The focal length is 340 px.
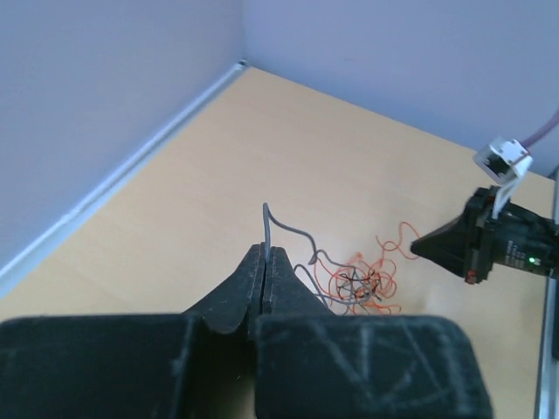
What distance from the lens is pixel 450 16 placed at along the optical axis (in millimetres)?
587

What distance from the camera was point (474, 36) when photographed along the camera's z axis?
59.1 cm

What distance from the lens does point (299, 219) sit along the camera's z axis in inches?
23.03

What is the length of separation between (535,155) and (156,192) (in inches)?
29.40

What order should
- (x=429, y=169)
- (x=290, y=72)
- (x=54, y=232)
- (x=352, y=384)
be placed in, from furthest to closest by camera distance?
(x=290, y=72), (x=429, y=169), (x=54, y=232), (x=352, y=384)

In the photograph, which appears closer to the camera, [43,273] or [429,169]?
[43,273]

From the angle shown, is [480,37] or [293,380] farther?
[480,37]

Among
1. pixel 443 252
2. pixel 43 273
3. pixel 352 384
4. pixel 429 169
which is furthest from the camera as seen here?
pixel 429 169

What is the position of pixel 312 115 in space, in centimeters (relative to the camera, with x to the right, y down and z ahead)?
(6.6, -21.4, 74.0)

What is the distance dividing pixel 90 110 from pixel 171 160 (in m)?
0.163

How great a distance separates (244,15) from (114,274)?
0.624 metres

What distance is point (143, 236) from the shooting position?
1.807 feet

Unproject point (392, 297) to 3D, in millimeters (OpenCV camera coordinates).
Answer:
(168, 125, 516)

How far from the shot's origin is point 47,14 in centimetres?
40.4

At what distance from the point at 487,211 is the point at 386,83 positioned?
1.497ft

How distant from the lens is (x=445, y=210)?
2.014 ft

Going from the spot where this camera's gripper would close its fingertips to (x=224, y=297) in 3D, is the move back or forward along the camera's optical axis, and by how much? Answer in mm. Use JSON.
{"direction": "back", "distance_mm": 61}

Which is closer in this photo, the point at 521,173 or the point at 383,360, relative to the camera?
the point at 383,360

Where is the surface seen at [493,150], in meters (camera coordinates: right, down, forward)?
(0.211, -0.064, 0.338)

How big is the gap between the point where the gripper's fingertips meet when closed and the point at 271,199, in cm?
45.9

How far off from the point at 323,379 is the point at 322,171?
632 millimetres

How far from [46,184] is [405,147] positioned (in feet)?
2.117

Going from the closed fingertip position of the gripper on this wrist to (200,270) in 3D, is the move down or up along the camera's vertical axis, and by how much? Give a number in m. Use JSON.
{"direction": "down", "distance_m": 0.069}

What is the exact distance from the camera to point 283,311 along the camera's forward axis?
7.7 centimetres

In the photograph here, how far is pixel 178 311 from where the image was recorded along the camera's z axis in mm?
486

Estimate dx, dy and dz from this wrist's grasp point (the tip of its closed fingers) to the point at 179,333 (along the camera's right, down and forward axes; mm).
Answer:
(-4, -4, -115)

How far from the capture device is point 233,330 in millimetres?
50
